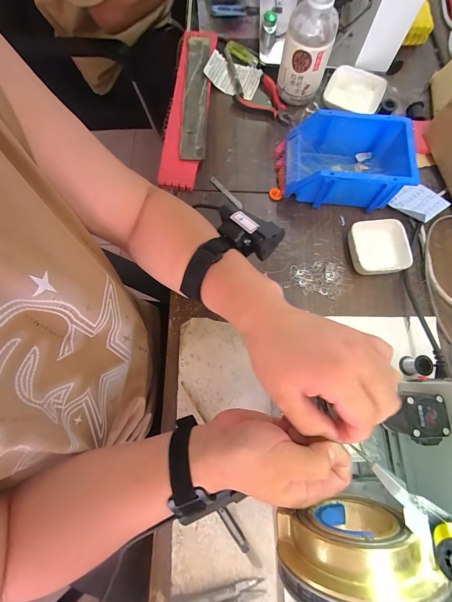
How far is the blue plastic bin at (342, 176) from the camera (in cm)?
46.7
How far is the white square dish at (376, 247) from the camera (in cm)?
44.7
